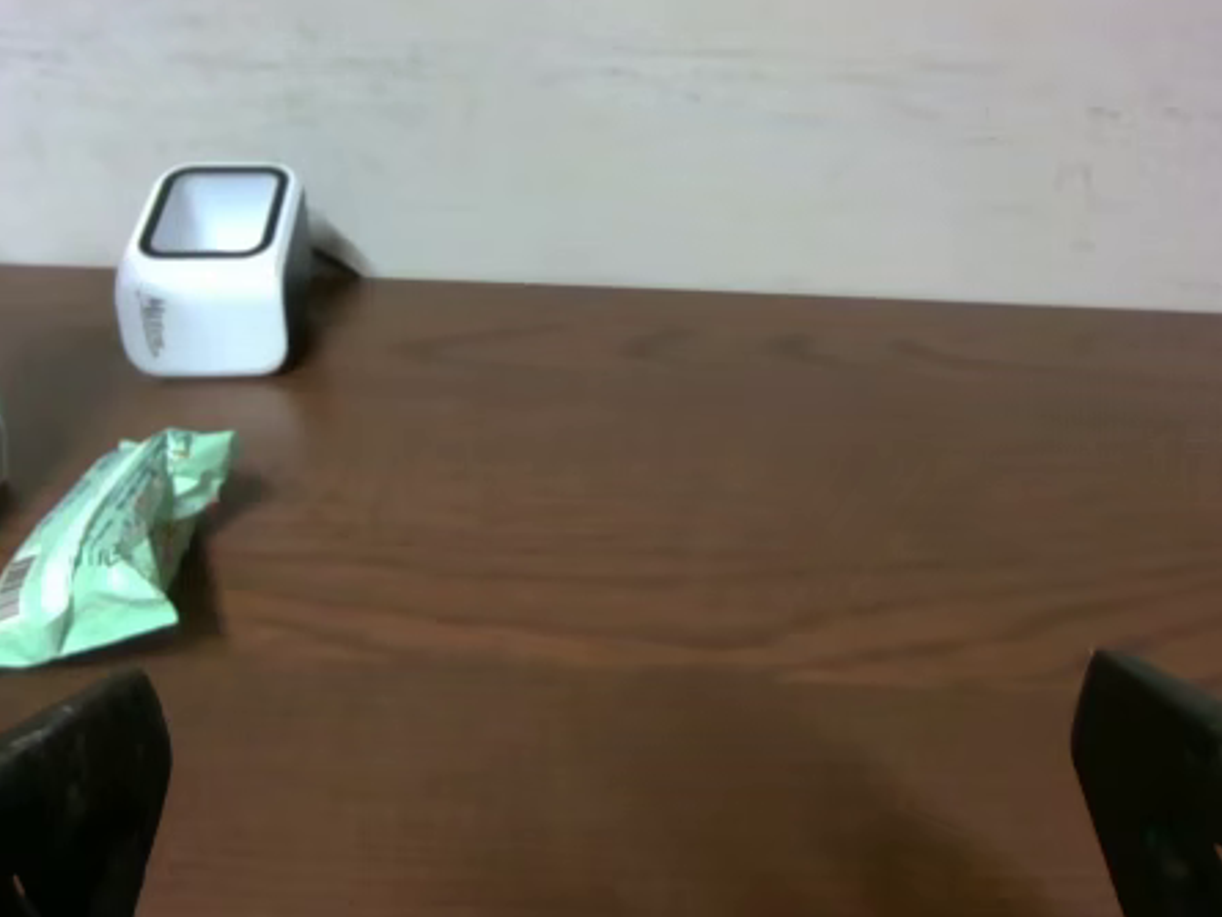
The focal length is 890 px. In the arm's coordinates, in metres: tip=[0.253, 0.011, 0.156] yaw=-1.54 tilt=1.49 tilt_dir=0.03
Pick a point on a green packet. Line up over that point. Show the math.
Green packet: at (78, 594)
Spot straight below the gripper: below the image
Gap right in the image ≈ -0.177 m
Gap up in the image ≈ 0.164 m
Image right, in the arm's axes = (cos(yaw), sin(yaw)) = (cos(-1.54), sin(-1.54)) = (0.031, -1.000)
Image up, in the arm's axes = (-sin(yaw), cos(yaw)) = (1.000, 0.031)
Move = gap right × image right + gap up × image up = -0.177 × (0.031, -1.000) + 0.164 × (1.000, 0.031) = (0.159, 0.182) m
Goal = tip + move = (0.253, 0.011) + (0.159, 0.182) = (0.412, 0.193) m
Length of the move = √(0.159² + 0.182²) = 0.242 m
Lined up to begin with (within 0.02 m)? 0.242 ≥ 0.02, so no
